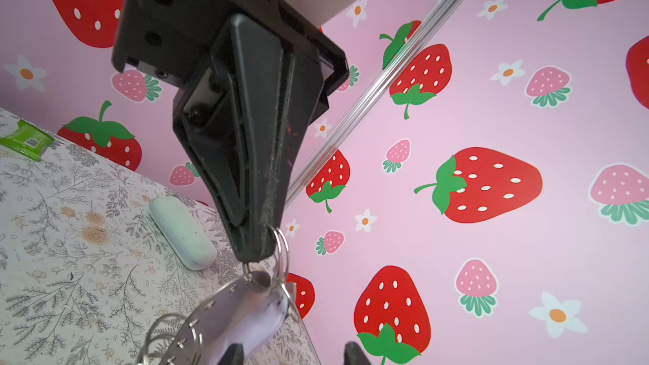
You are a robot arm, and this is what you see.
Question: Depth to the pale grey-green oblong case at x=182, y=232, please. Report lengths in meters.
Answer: The pale grey-green oblong case at x=182, y=232 sits about 0.532 meters away.

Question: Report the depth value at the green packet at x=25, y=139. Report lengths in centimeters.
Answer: Maybe 45.2 centimeters.

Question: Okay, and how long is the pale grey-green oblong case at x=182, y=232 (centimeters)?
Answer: Probably 18.2 centimeters.

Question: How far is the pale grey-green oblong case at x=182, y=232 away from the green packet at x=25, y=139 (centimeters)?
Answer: 29.5 centimeters

